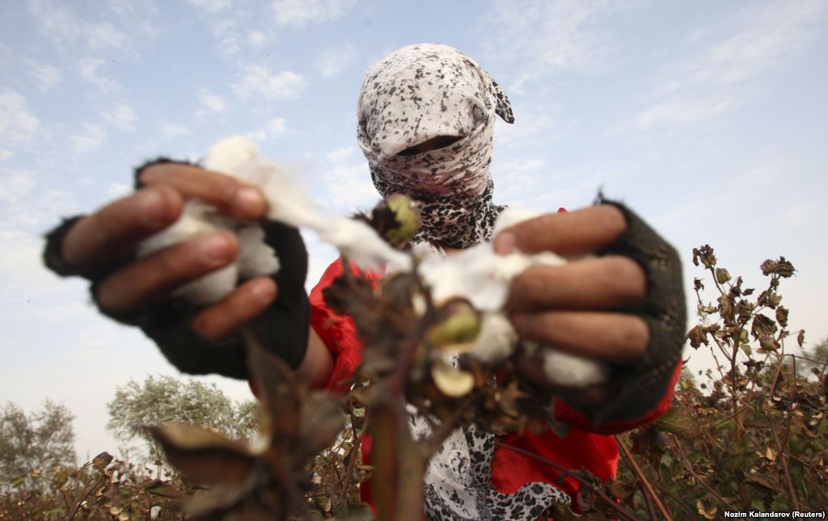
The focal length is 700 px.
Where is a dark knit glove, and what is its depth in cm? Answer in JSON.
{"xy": [180, 313], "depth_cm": 38.8}
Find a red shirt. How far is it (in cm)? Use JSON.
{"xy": [506, 460], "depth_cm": 71.3}
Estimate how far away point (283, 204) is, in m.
0.380
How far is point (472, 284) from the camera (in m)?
0.369
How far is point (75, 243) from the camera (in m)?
0.357
